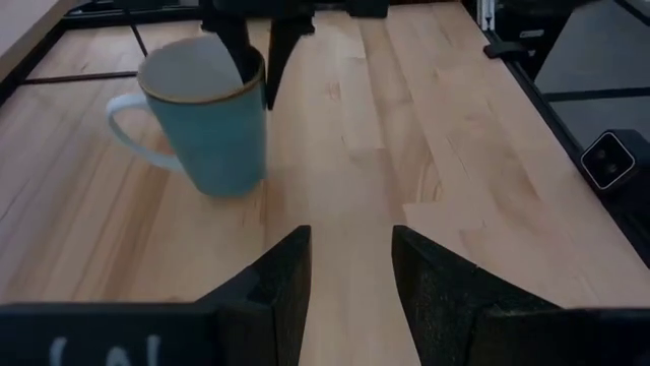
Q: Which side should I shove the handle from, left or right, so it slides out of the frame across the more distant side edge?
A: left
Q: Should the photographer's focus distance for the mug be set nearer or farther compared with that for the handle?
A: nearer
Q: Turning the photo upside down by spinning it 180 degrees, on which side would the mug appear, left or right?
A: right
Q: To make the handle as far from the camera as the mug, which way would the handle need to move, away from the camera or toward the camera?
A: toward the camera
